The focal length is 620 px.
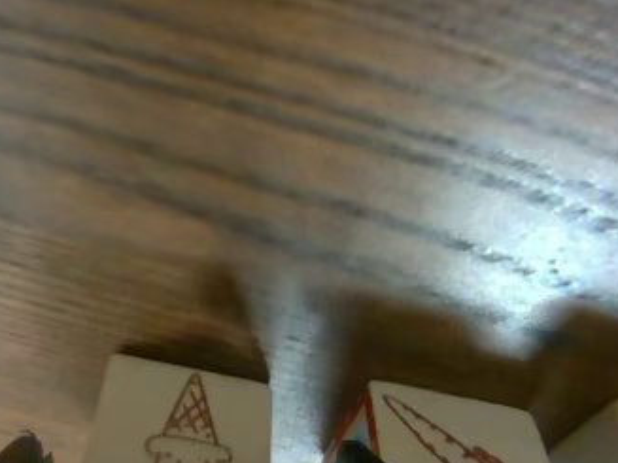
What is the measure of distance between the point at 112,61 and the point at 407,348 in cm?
6.8

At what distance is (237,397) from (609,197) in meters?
0.063

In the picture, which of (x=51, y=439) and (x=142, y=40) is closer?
(x=142, y=40)

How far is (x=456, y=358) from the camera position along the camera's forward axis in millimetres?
111

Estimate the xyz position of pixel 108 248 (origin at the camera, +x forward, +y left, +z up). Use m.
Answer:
(0.093, 0.032, -0.003)

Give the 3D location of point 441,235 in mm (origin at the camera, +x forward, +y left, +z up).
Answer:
(95, -19, -1)

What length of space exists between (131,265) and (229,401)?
0.029 meters

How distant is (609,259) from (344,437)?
2.11 inches

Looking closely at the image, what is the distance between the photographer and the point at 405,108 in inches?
3.22

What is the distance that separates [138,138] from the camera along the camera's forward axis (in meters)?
0.082

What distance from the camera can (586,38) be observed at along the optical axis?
0.078 metres

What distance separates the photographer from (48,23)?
2.81 inches

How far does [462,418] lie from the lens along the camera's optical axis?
113mm

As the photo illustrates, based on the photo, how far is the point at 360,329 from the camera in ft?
0.348

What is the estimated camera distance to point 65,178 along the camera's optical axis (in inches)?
3.35

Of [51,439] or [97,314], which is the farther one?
[51,439]

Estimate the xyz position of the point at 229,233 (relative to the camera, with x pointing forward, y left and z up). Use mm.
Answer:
(93, 12, 0)

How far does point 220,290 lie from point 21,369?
4.6cm

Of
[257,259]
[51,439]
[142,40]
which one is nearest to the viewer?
[142,40]

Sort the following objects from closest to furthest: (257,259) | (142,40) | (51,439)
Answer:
(142,40) < (257,259) < (51,439)

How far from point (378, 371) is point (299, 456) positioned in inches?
1.23

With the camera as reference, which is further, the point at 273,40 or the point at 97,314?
the point at 97,314

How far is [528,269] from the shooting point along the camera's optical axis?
0.325 feet
